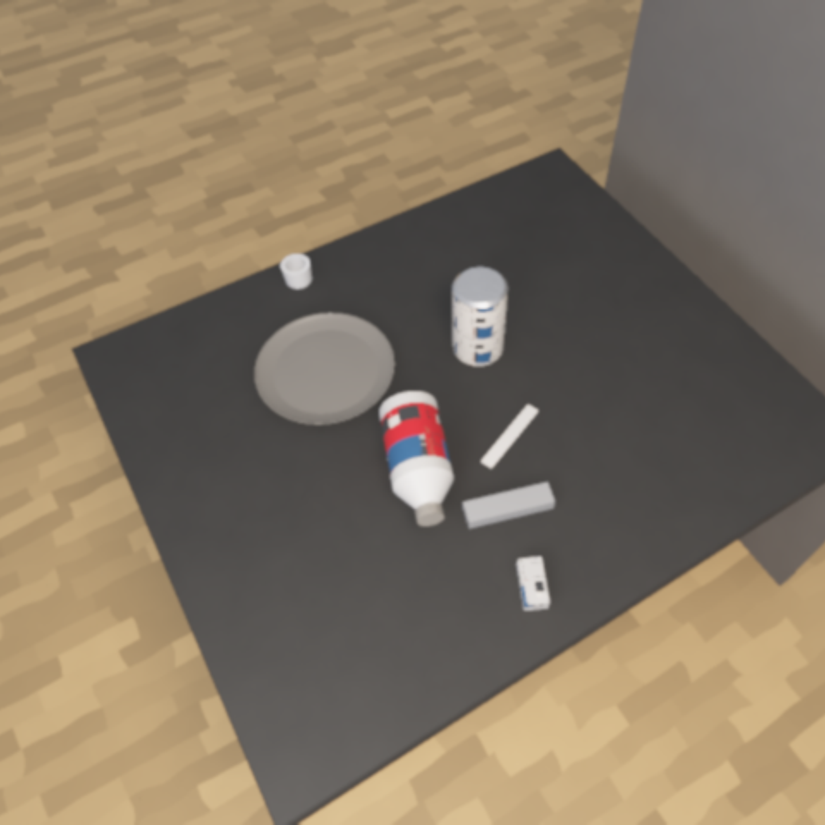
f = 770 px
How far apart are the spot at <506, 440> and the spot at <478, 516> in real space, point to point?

12 cm

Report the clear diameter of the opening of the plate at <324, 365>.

18 cm

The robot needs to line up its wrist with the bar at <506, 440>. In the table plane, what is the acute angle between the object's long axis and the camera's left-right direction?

52°

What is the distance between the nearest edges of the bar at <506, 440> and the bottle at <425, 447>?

5 cm

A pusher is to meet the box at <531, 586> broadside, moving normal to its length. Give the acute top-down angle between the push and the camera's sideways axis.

0°

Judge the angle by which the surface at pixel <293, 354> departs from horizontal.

1°

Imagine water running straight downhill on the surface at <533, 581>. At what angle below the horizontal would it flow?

0°

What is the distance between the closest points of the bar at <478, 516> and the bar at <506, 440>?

4 cm

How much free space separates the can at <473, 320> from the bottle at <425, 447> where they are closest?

9 cm

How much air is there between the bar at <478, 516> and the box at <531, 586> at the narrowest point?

6 cm

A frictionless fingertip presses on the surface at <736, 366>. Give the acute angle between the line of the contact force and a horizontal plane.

90°

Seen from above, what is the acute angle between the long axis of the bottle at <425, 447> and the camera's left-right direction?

80°

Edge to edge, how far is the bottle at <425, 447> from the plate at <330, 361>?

3 cm

